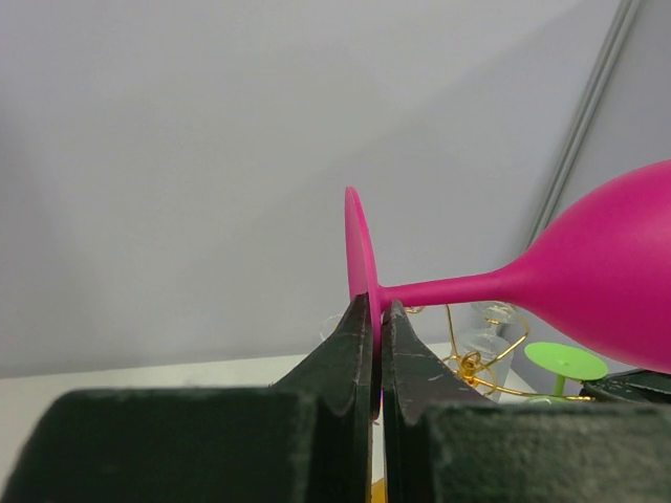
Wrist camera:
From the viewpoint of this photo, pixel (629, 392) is 37.2cm away.
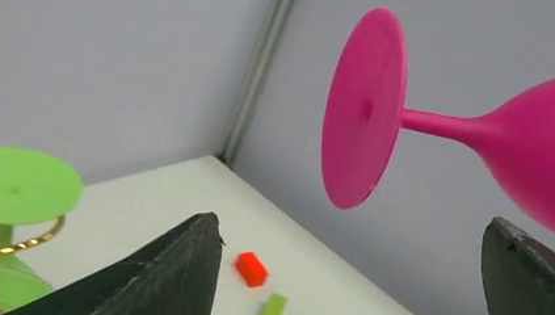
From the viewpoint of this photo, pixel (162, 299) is 10.8cm away.
